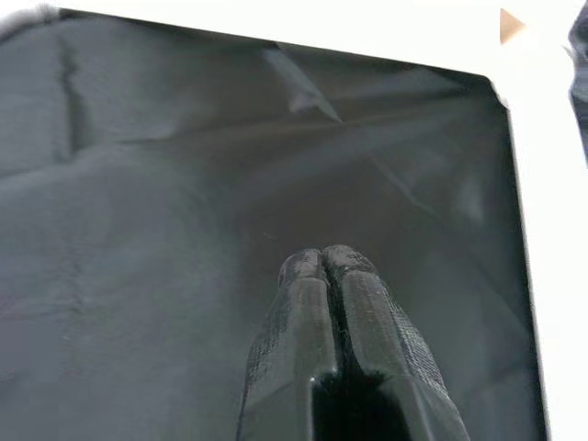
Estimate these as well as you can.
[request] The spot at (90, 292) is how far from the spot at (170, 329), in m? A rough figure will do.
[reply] Straight line: 0.05 m.
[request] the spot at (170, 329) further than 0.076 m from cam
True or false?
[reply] True
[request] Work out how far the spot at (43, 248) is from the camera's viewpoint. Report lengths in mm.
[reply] About 214 mm from the camera.
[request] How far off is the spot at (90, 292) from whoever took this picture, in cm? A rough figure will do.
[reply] It's roughly 20 cm from the lens.
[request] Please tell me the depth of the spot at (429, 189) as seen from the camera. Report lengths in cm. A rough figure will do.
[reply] Estimated at 25 cm.
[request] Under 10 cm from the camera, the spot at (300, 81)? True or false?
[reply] False
